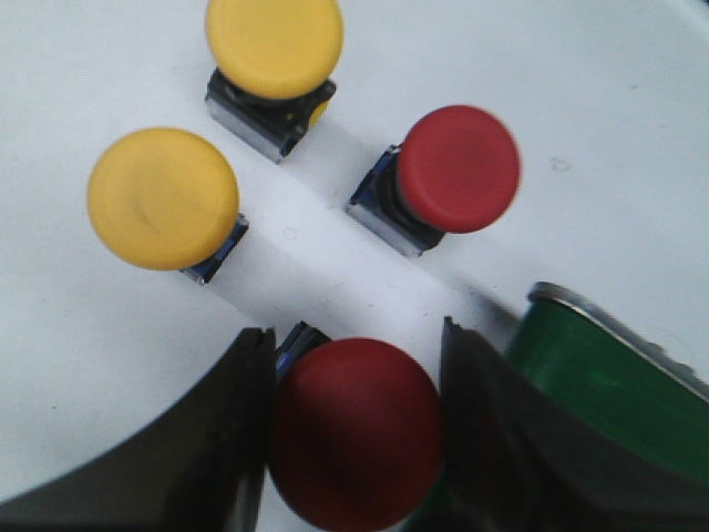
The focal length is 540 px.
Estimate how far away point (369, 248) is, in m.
0.230
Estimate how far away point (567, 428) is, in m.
0.082
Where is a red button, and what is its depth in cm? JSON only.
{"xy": [459, 157], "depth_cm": 16.1}
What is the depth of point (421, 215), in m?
0.162
